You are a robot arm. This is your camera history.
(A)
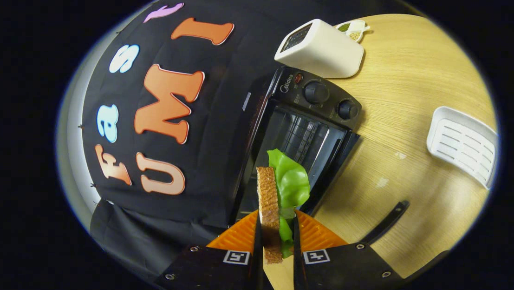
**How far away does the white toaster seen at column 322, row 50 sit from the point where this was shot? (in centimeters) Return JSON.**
{"answer_cm": 21.7}

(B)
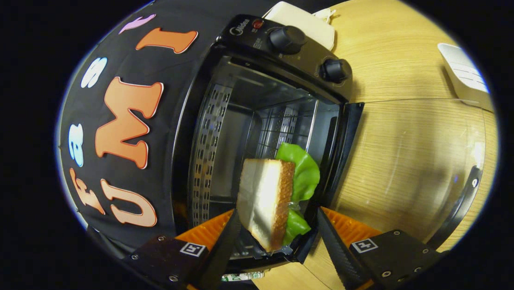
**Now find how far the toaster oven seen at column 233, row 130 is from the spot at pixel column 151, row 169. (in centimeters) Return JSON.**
{"answer_cm": 42.3}

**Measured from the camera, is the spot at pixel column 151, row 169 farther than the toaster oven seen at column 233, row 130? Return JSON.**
{"answer": true}

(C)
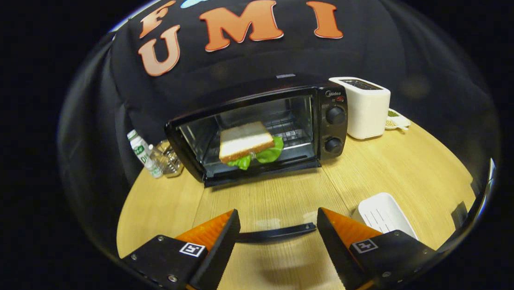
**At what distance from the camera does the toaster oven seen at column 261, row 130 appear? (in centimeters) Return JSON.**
{"answer_cm": 30.4}

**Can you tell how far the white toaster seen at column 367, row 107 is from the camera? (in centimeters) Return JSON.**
{"answer_cm": 28.6}

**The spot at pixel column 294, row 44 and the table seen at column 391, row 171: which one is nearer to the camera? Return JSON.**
{"answer": "table seen at column 391, row 171"}

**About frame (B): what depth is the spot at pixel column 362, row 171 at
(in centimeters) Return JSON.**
{"answer_cm": 15.1}

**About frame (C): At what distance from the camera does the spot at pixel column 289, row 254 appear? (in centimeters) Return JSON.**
{"answer_cm": 16.9}

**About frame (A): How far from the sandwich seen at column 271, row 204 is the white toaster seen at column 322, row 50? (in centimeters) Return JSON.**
{"answer_cm": 30.1}

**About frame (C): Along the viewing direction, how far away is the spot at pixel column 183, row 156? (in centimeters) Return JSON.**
{"answer_cm": 27.7}

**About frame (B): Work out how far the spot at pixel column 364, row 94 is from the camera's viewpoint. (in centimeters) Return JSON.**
{"answer_cm": 16.6}

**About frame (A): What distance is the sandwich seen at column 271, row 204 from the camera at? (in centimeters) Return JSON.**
{"answer_cm": 11.7}

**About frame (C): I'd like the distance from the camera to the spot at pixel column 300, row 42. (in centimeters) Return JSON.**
{"answer_cm": 50.5}

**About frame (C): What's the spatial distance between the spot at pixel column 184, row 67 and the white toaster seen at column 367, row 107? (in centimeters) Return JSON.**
{"answer_cm": 75.4}

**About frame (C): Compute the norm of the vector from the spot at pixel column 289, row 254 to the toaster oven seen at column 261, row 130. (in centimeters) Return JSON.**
{"answer_cm": 26.2}

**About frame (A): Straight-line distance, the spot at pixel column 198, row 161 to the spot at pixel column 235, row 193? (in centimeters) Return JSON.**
{"answer_cm": 53.6}

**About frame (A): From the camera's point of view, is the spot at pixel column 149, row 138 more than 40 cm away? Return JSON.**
{"answer": true}

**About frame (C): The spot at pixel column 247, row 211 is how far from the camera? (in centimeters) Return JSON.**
{"answer_cm": 26.6}

